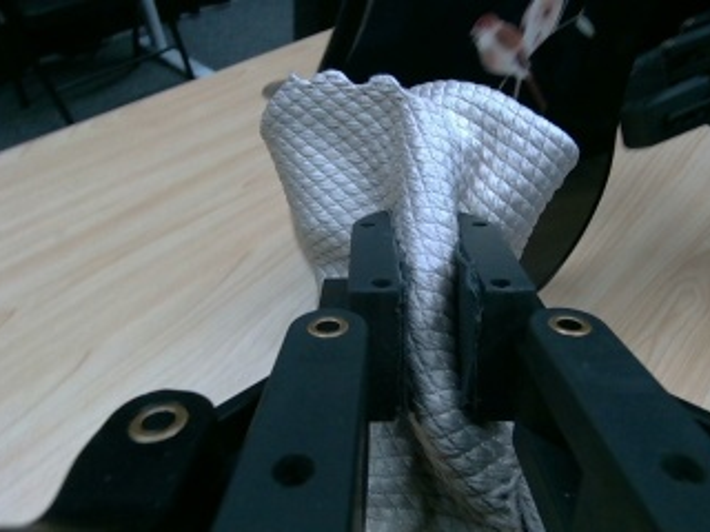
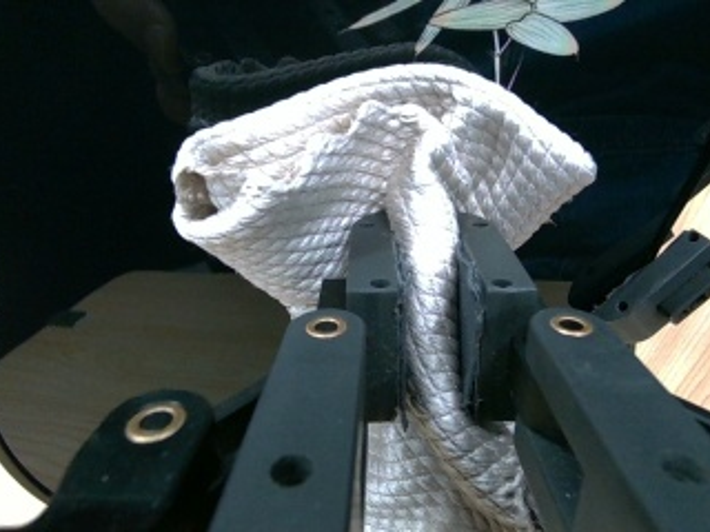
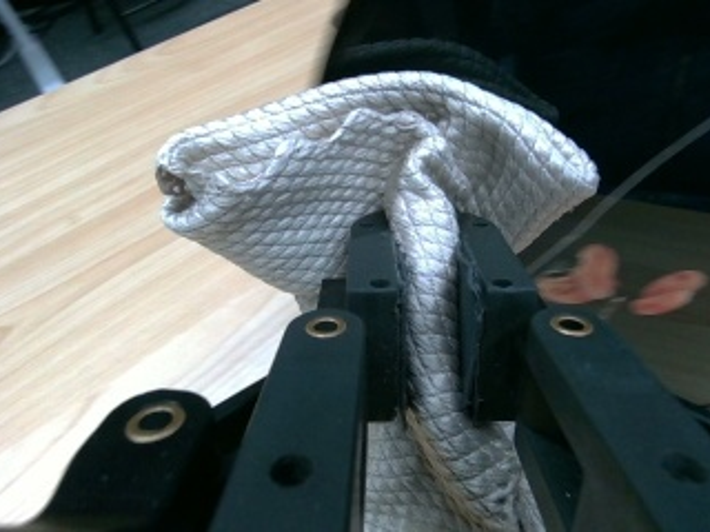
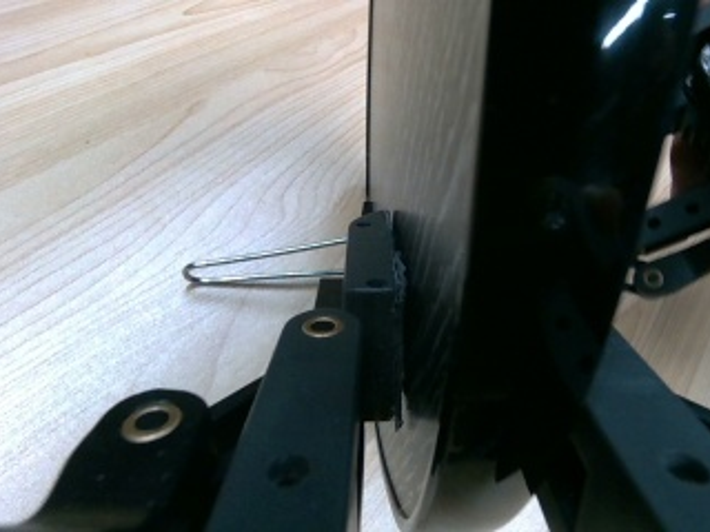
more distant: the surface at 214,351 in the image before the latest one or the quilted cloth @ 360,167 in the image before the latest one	the surface at 214,351 in the image before the latest one
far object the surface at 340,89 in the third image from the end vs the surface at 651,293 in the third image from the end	the surface at 651,293 in the third image from the end
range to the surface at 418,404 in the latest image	3.1 inches
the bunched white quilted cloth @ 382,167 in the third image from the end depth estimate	4.2 inches
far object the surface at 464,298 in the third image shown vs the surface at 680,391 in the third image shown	the surface at 680,391 in the third image shown
